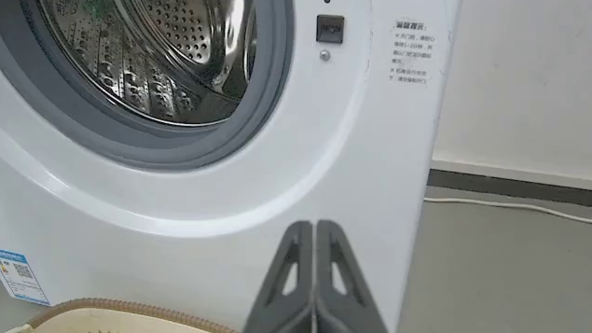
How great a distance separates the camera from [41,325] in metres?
0.533

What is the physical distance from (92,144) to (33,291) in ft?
1.061

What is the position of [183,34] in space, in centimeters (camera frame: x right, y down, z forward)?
(-19.7, -23.0, 82.0)

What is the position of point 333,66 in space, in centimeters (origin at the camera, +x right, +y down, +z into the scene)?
(3.1, -8.4, 39.7)

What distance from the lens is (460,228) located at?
90.4 cm

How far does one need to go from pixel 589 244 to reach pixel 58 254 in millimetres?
919

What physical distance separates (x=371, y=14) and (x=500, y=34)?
0.579m

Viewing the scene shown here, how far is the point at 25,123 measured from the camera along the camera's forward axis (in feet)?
1.750

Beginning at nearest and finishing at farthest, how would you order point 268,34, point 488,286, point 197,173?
point 268,34
point 197,173
point 488,286

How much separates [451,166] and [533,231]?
0.208 metres

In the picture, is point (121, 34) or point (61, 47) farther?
point (121, 34)

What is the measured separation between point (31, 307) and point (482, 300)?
0.754m

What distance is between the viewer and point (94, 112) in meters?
0.545

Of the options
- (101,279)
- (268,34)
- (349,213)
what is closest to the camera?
(268,34)

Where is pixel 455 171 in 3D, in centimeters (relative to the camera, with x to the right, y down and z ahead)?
(33.8, 1.0, 97.1)

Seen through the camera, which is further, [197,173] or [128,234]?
[128,234]

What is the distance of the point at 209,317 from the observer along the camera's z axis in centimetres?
59.9

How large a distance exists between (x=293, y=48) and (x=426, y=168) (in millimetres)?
156

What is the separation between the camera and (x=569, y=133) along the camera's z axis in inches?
34.47

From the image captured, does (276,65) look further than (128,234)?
No

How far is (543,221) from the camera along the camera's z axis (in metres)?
0.912

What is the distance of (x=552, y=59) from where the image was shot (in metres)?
0.822

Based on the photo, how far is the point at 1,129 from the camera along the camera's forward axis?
0.547m
